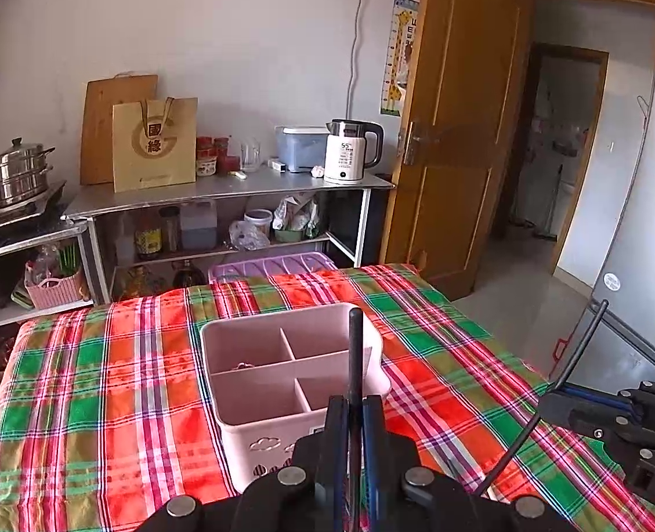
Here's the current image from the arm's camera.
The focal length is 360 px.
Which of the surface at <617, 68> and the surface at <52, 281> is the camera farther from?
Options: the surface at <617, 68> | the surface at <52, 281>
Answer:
the surface at <617, 68>
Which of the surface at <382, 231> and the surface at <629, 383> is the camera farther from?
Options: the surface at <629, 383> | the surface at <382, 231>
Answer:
the surface at <382, 231>
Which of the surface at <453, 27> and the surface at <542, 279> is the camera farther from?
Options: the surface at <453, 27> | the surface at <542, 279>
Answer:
the surface at <542, 279>
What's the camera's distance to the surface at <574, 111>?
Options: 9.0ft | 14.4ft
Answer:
9.0ft
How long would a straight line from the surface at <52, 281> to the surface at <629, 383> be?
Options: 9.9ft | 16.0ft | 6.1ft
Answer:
6.1ft
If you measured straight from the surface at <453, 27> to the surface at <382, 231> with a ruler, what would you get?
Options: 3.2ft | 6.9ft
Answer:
3.2ft
